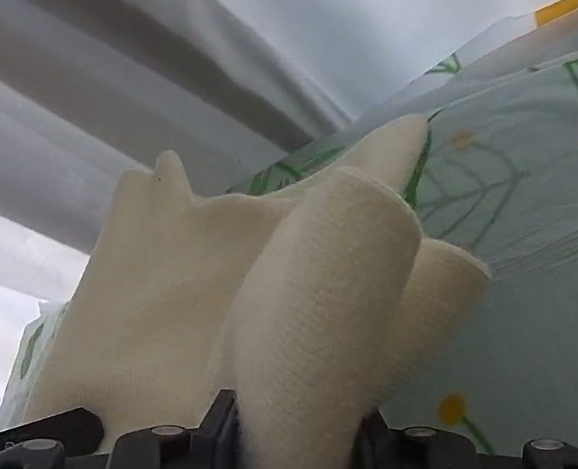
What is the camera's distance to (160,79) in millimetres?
405

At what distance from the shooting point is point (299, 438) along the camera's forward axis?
103 millimetres

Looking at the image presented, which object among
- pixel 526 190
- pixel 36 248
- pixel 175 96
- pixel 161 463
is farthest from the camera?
pixel 36 248

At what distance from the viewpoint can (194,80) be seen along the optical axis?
40.9cm

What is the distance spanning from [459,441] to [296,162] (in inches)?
13.90

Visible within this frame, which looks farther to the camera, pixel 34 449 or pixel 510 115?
pixel 510 115

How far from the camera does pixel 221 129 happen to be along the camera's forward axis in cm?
44.6

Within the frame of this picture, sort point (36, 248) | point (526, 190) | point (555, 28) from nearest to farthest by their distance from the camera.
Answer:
1. point (526, 190)
2. point (555, 28)
3. point (36, 248)

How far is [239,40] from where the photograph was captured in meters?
0.379

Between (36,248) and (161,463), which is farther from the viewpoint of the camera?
(36,248)

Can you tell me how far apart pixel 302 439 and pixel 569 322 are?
14.3 cm

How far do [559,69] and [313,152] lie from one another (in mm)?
202

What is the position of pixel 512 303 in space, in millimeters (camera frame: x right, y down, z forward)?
(91, 27, 225)

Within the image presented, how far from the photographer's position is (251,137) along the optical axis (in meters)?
0.455

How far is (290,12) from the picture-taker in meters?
0.356

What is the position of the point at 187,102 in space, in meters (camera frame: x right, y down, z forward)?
(-0.075, -0.099, 0.424)

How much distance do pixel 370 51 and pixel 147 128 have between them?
0.177 meters

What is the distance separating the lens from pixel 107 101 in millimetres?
410

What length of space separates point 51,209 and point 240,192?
0.671 feet

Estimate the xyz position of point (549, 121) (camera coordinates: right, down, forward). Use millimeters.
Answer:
(121, -54, 250)

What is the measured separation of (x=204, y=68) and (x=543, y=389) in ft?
1.016

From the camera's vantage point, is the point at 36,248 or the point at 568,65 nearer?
the point at 568,65

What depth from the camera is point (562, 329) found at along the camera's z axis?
0.202m
